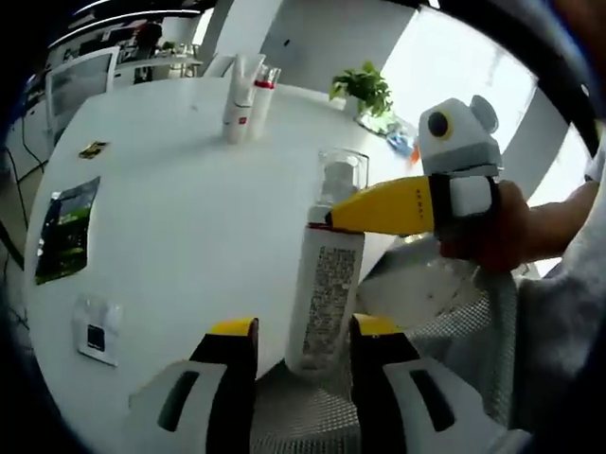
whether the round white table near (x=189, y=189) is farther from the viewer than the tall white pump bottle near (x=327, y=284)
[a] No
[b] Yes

b

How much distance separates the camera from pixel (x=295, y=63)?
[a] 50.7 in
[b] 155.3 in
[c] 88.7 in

c

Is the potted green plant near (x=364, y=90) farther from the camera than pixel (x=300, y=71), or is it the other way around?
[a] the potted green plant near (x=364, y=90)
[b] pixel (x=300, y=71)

b

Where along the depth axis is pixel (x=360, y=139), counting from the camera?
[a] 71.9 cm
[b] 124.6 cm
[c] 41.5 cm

a

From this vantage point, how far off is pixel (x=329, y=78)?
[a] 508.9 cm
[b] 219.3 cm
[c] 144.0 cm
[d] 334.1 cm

b

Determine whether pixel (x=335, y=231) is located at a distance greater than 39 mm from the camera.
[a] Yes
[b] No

a

